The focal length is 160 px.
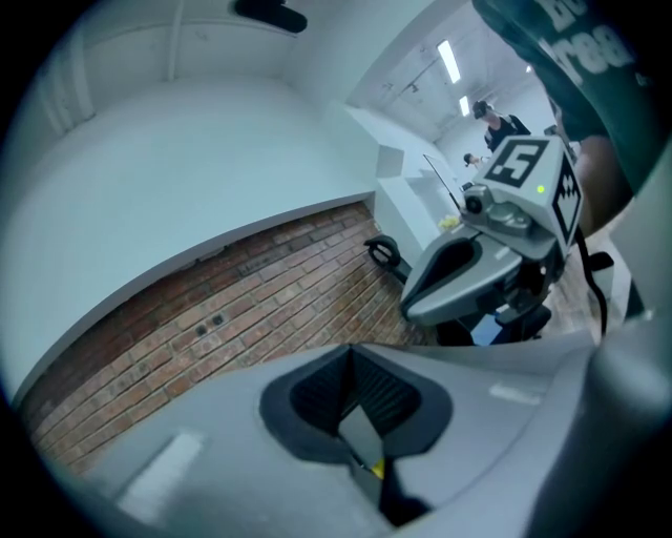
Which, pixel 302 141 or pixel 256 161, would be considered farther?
pixel 302 141

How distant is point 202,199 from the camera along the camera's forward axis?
42.6 centimetres

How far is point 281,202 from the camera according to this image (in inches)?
23.33

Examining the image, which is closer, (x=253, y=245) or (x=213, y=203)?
(x=213, y=203)

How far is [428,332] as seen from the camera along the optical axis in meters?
1.013

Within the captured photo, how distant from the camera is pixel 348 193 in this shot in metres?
0.822

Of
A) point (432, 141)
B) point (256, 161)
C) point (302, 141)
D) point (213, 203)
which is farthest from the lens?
point (432, 141)

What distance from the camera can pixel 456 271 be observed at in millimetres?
117

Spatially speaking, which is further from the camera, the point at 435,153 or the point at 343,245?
the point at 435,153

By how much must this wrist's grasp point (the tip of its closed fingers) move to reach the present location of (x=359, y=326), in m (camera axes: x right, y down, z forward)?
(0.078, 0.247, 0.649)

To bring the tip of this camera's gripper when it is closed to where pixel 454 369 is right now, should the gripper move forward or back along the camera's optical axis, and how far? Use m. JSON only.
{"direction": "back", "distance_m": 0.052}

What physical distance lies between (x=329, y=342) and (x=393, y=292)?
1.679ft

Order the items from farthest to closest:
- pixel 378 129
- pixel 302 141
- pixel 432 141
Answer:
1. pixel 432 141
2. pixel 378 129
3. pixel 302 141

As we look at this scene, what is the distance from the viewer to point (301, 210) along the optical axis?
2.175 ft

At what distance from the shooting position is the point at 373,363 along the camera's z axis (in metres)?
0.084

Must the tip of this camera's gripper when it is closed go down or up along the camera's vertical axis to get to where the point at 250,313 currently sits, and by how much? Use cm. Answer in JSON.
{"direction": "down", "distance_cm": 12.5}

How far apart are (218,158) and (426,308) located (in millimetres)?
859

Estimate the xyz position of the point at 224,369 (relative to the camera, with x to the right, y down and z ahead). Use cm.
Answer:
(-41.3, 36.1, 41.8)

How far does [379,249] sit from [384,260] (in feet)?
0.234

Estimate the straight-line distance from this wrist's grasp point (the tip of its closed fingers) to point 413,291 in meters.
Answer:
0.072

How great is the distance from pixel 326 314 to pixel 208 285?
491 millimetres

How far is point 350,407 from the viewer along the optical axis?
30.7cm

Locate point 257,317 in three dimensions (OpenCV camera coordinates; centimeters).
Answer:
(-31.9, 19.5, 54.0)

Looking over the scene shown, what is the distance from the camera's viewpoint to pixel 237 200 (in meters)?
0.498

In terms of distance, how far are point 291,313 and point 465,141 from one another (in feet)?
18.425

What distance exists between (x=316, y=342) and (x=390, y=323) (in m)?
0.455

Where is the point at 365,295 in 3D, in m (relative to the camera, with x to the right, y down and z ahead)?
(0.127, 0.160, 0.840)
